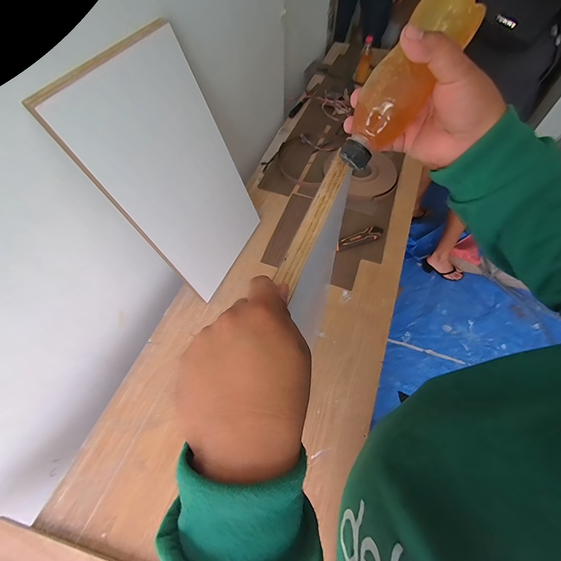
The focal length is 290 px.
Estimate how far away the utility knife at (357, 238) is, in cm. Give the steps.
Opposite edges: (337, 245), (383, 230)
Actual span across the view ≈ 15.5 cm
Apparent span = sqrt((383 - 337)^2 + (245 - 230)^2) = 48 px
Depth = focal length * actual span / apparent span = 290 * 15.5 / 48 = 93.6 cm
